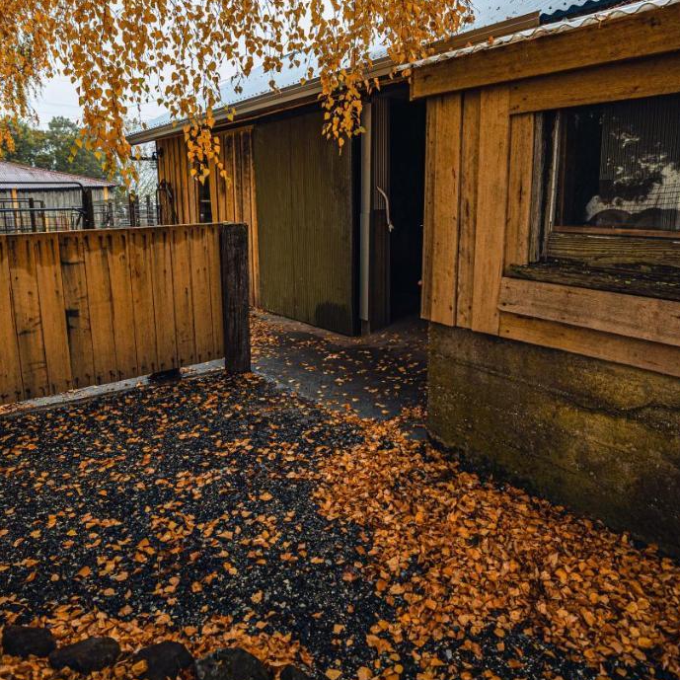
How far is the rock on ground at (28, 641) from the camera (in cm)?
213.9
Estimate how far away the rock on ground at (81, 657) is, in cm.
201.6
